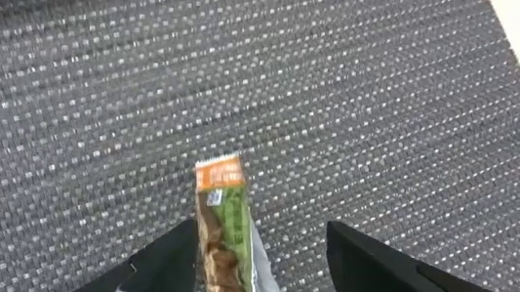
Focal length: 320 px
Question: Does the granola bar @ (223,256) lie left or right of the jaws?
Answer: Hmm, left.

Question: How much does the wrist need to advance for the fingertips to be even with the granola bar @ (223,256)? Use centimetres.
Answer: Looks like 1.3 centimetres.

